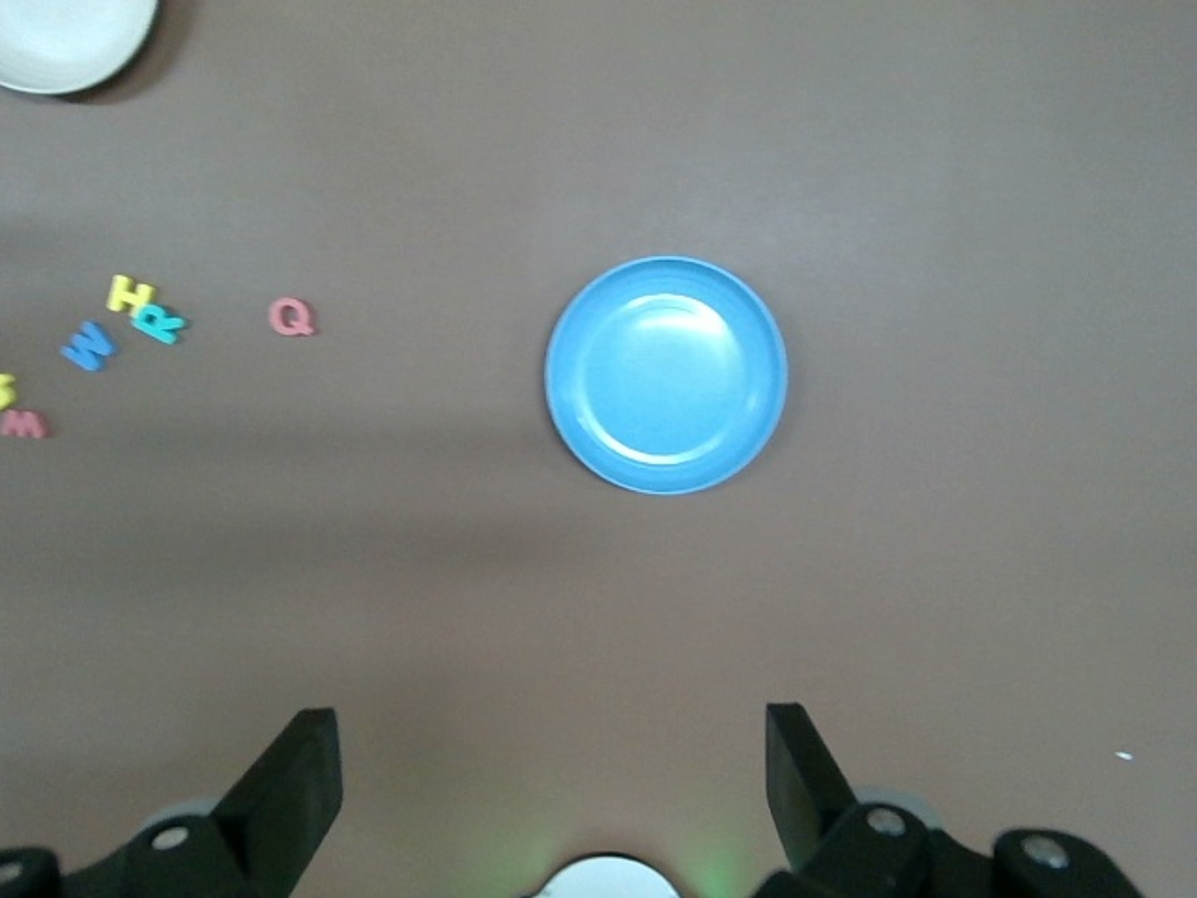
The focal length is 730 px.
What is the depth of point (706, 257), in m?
0.603
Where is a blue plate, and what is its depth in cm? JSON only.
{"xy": [666, 354], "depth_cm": 61.3}
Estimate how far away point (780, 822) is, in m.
0.138
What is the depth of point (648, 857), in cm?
70.9
